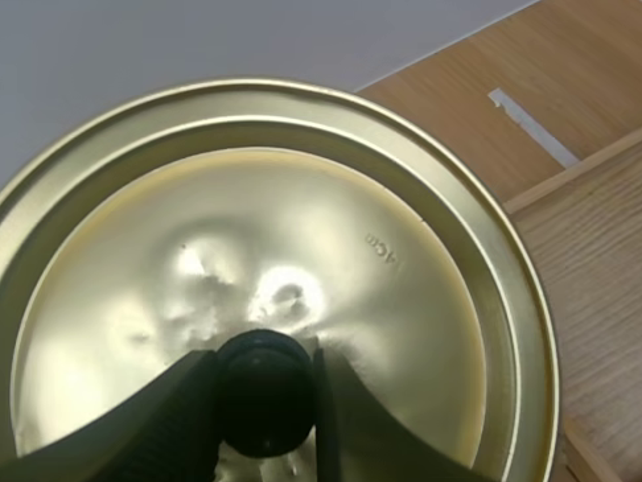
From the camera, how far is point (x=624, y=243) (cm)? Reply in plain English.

Point (x=624, y=243) appears at a camera distance of 30 centimeters.

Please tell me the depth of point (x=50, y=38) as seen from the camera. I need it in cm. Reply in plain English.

The camera is separated from point (x=50, y=38) by 44 centimeters.

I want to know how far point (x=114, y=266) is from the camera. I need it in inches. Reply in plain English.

In camera coordinates, point (x=114, y=266) has a depth of 6 inches.

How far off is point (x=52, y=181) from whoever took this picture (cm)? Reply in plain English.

The camera sees point (x=52, y=181) at a depth of 15 centimeters.

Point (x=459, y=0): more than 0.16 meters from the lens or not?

yes

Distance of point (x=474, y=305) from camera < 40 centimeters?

yes

